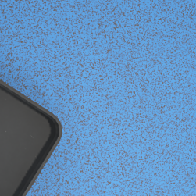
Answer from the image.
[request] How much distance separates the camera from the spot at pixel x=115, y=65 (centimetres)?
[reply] 47.9cm.
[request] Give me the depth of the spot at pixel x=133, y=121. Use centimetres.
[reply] 48.0cm.
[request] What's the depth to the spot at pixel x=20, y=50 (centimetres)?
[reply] 43.8cm.
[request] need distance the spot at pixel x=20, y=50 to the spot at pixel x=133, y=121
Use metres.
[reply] 0.206m.
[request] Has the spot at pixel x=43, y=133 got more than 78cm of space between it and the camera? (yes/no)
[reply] No.
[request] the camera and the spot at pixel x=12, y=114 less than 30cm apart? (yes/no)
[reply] No.
